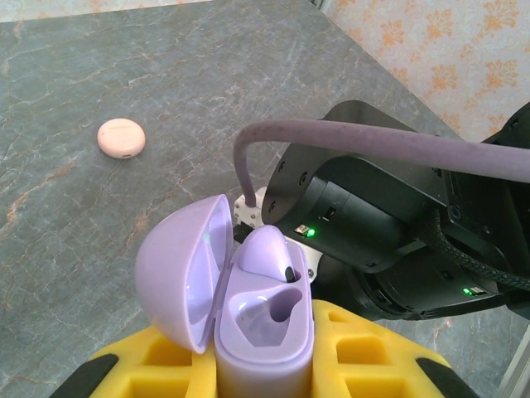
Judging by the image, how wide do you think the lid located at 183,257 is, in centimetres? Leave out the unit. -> 1.9
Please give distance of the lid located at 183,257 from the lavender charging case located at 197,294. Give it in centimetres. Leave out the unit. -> 0.8
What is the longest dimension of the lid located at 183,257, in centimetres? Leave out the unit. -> 3.2
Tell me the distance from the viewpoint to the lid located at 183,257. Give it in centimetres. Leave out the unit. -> 6.8
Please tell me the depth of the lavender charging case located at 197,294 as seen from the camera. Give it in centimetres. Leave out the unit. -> 6.8
